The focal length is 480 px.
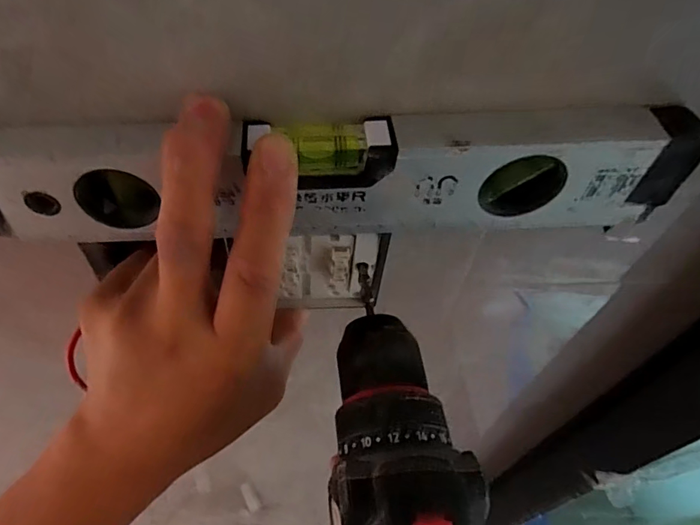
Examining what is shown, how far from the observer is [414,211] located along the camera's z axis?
21.1 centimetres

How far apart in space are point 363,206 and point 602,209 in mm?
104

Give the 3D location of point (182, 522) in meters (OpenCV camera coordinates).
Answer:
(-0.467, 0.726, 1.276)

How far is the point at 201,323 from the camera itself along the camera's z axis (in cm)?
18.4

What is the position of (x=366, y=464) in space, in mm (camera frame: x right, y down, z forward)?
(6, 77, 183)

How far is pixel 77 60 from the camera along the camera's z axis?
16.4cm

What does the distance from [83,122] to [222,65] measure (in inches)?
2.28

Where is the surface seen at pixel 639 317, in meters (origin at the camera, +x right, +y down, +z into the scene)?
(0.228, 0.044, 0.409)

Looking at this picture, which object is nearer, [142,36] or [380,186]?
[142,36]

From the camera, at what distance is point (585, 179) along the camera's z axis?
207mm

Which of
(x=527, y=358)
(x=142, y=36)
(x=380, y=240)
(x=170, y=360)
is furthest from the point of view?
(x=527, y=358)

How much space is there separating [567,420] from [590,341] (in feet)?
0.334

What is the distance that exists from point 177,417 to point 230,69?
14.5 centimetres

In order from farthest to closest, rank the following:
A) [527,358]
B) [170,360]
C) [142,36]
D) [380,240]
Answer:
1. [527,358]
2. [380,240]
3. [170,360]
4. [142,36]

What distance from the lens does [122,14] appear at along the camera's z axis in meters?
0.157

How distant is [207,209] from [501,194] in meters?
0.127

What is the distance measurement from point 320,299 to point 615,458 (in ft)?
1.091

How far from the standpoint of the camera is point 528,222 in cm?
22.2

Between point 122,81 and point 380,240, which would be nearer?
point 122,81

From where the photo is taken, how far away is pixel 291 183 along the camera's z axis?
0.568 feet

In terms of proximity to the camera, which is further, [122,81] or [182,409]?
[182,409]

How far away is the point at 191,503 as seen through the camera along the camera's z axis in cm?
129.6

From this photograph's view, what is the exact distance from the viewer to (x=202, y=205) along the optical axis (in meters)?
0.169
